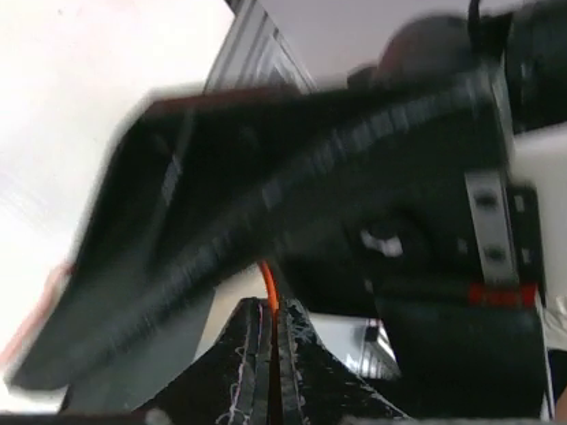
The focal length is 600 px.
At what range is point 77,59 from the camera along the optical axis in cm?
56.6

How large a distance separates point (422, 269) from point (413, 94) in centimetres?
7.6

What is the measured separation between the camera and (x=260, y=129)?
153 mm

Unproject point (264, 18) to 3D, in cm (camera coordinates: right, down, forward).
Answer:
(-2.7, -27.6, 85.6)

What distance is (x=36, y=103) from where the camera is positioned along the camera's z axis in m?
0.521

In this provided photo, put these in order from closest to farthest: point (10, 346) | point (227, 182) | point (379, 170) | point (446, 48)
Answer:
point (379, 170) < point (227, 182) < point (446, 48) < point (10, 346)

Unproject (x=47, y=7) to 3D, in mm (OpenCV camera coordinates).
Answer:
(-215, -186, 543)

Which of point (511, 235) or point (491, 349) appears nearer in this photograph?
point (511, 235)

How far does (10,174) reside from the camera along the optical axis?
1.614ft

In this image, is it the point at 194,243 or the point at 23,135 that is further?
the point at 23,135

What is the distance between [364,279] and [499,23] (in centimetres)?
10.7

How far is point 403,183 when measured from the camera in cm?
13.3

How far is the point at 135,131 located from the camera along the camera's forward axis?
160 mm

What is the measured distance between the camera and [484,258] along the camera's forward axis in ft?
0.580

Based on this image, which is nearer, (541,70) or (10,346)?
(541,70)

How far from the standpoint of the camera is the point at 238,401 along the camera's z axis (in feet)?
0.260

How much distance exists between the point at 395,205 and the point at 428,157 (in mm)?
48

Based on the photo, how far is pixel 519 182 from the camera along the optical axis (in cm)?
15.7

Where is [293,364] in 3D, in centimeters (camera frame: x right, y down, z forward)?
(0.2, 2.5, 9.5)

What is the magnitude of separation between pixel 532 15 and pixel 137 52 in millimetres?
504

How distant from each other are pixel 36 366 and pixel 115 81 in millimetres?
512

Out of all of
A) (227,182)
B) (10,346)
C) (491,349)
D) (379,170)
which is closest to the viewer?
(379,170)
